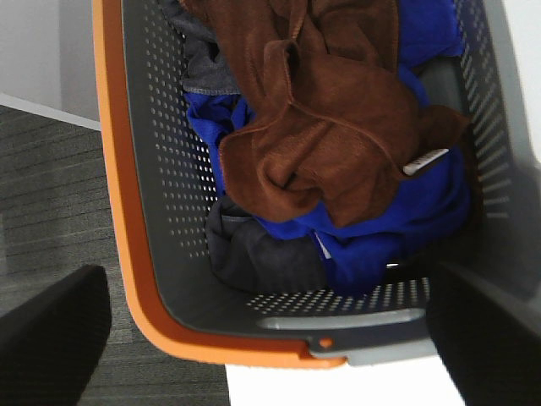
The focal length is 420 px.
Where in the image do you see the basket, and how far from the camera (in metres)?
(161,212), 0.338 metres

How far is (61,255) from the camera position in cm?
183.4

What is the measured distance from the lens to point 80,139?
1.817 m

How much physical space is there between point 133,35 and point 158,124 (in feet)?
0.247

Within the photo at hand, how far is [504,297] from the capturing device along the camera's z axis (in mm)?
97

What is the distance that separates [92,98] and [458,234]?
15.31 inches

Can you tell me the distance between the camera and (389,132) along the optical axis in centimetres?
30.6

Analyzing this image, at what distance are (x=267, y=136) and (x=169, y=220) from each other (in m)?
0.106

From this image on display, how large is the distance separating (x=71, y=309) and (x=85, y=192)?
185.6 centimetres

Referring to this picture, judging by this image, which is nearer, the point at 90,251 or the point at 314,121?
the point at 314,121

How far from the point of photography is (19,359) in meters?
0.079

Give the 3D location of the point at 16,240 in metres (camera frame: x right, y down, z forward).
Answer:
(-1.159, 0.258, 1.935)

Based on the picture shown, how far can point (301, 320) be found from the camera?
29.6cm

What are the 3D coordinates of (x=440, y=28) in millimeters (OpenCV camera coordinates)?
(145, -131, 354)

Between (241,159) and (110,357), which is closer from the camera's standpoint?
(241,159)

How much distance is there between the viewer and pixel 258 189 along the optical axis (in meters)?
0.350

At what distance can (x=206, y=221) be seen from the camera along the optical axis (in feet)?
1.311

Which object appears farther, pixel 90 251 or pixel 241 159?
pixel 90 251
